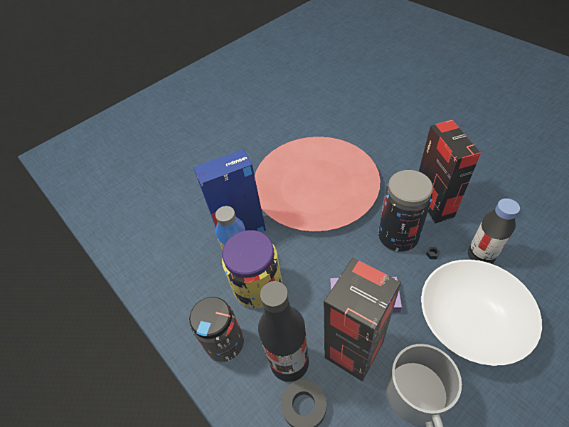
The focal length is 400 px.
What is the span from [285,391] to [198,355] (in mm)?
154

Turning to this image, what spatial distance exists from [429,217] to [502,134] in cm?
29.4

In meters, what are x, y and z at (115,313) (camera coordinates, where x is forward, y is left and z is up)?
(1.468, 0.612, -0.362)

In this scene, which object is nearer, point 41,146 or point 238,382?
point 238,382

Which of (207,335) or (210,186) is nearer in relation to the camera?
(207,335)

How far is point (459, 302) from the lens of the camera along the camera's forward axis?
654mm

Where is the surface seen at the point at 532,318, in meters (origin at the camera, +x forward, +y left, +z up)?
(0.595, -0.364, -0.154)

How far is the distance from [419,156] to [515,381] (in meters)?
0.46

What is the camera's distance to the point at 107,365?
135.3 cm

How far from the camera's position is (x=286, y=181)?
84.8 centimetres

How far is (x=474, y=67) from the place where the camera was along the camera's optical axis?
1.04 meters

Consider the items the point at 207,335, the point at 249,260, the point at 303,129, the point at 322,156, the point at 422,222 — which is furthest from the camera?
the point at 303,129

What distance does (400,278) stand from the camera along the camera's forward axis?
27.30 inches

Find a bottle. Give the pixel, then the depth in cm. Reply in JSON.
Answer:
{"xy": [282, 334], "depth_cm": 48.1}

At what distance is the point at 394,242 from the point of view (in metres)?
0.70

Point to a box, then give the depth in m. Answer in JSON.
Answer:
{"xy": [232, 188], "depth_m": 0.658}

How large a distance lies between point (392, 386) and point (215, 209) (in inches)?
14.82

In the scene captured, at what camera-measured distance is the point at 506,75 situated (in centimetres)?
100.9

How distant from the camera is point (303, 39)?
46.87 inches
